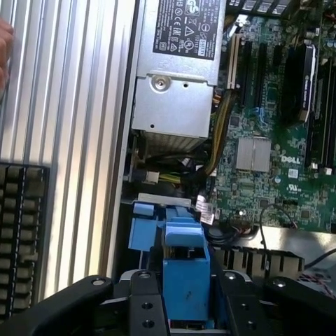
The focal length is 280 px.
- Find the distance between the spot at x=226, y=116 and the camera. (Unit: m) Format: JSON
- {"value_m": 0.293}
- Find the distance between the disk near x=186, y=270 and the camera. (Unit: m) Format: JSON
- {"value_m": 0.125}
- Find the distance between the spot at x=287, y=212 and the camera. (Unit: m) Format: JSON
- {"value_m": 0.377}
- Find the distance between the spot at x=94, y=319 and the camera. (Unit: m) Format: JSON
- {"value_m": 0.101}
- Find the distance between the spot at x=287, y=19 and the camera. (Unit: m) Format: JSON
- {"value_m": 0.384}
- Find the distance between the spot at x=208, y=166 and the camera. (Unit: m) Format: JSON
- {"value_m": 0.300}
